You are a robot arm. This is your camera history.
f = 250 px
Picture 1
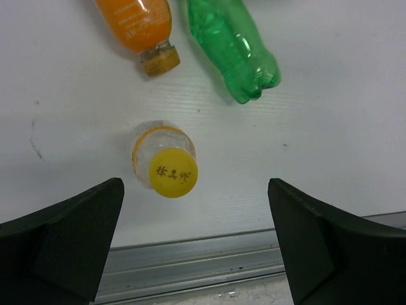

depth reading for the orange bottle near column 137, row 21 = 22.1 centimetres
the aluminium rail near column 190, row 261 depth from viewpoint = 32.3 centimetres
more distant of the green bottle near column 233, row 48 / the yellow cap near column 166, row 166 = The green bottle
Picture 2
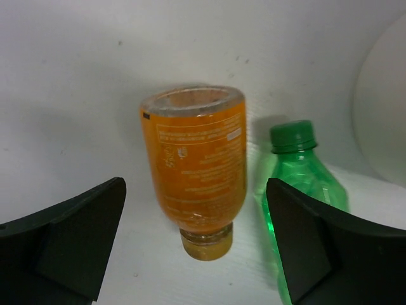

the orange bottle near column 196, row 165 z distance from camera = 13.4 centimetres
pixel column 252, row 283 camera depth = 23.0 centimetres
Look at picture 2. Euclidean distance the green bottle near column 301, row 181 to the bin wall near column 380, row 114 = 7.4 centimetres
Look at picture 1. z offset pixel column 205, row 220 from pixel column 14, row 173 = 6.4 centimetres
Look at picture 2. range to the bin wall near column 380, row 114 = 17.5 centimetres
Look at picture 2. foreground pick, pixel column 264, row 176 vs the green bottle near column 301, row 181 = The green bottle near column 301, row 181
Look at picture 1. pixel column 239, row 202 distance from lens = 33.1 centimetres
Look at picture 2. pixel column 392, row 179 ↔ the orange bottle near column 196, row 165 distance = 18.9 centimetres
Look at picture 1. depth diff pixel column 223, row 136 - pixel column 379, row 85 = -5.4 centimetres
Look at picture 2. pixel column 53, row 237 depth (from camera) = 8.1 centimetres
